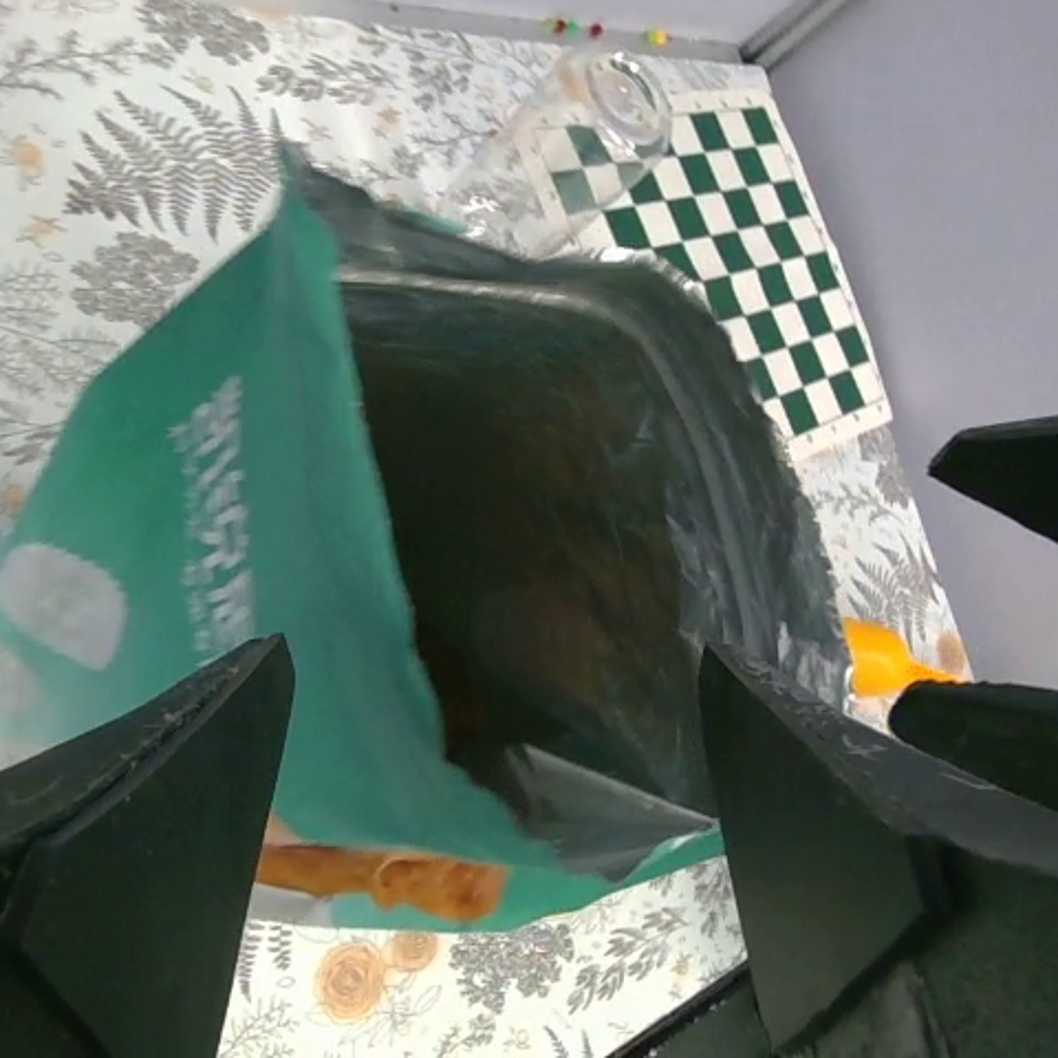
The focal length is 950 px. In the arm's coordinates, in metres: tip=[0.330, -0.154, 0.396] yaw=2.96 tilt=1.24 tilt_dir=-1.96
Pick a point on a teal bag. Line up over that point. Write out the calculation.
Teal bag: at (199, 538)
Going straight down, the gripper lands at: (431, 676)
Gap right in the picture ~ -0.029 m
Gap up in the picture ~ 0.035 m
Picture right, in the arm's axes = (cos(yaw), sin(yaw)) = (cos(2.96), sin(2.96)) = (-0.984, 0.181)
Picture up, in the arm's axes = (-sin(yaw), cos(yaw)) = (-0.181, -0.984)
Move = gap right * picture right + gap up * picture up = -0.029 * (-0.984, 0.181) + 0.035 * (-0.181, -0.984) = (0.022, -0.040) m
Goal = tip + move = (0.330, -0.154) + (0.022, -0.040) = (0.352, -0.194) m
Distance to move = sqrt(0.022**2 + (-0.040)**2) = 0.046 m
Lined up already (within 0.02 m)? 0.046 >= 0.02, so no
